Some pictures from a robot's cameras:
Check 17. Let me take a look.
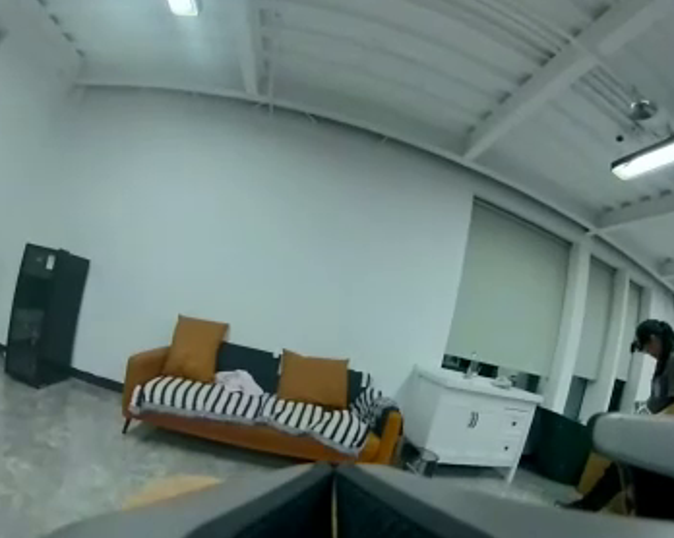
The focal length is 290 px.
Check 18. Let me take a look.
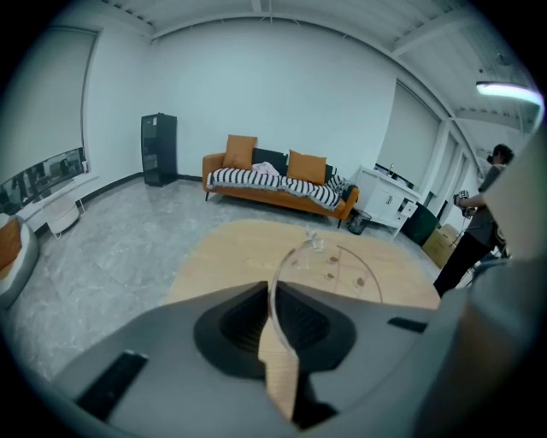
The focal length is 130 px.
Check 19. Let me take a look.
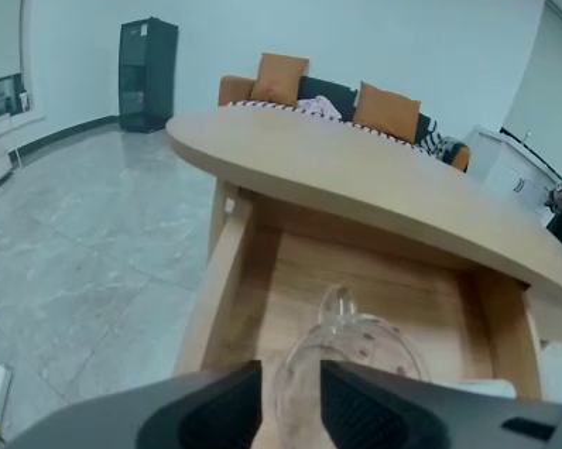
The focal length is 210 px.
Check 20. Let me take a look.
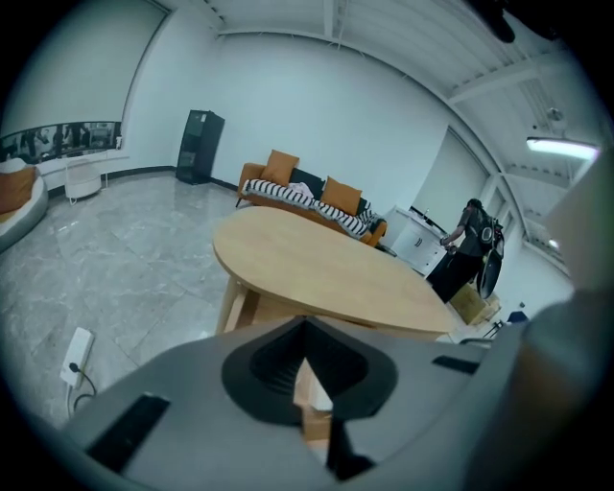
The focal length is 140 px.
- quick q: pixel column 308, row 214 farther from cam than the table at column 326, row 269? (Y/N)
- Y.
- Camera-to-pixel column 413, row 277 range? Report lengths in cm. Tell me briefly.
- 62 centimetres, roughly.
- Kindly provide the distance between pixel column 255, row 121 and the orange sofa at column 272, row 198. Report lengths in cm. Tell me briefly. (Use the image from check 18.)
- 112 centimetres
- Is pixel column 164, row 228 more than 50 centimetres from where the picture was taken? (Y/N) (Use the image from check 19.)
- Y.
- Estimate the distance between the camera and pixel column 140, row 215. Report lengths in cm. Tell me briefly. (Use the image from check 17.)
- Depth: 216 centimetres.
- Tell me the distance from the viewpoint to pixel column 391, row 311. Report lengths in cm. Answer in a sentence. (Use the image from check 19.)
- It's 19 centimetres away.
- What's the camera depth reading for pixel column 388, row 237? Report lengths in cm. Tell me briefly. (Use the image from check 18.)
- Around 161 centimetres.
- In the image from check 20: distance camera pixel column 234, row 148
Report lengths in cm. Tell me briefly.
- 180 centimetres.
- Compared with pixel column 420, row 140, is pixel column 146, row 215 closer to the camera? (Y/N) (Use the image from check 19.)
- Y.
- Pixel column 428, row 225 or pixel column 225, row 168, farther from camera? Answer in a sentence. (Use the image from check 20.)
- I'd go with pixel column 225, row 168.
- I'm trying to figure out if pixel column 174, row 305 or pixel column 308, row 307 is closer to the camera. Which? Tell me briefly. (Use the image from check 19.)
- Closer: pixel column 308, row 307
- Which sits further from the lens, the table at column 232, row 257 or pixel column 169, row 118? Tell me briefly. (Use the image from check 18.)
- Pixel column 169, row 118.
